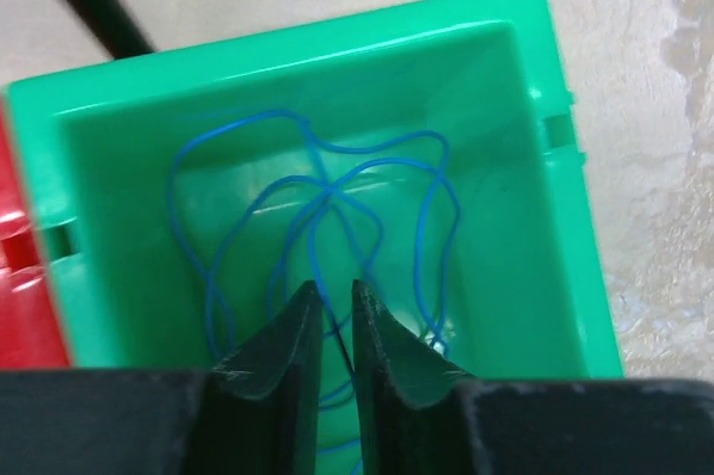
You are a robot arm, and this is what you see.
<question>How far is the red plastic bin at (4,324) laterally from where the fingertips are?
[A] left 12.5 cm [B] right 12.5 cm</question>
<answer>A</answer>
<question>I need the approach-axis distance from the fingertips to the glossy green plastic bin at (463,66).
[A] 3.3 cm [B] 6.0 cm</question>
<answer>A</answer>
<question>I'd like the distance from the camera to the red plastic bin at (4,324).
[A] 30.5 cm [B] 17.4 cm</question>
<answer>B</answer>
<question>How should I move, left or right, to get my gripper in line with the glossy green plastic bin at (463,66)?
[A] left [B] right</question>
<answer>B</answer>
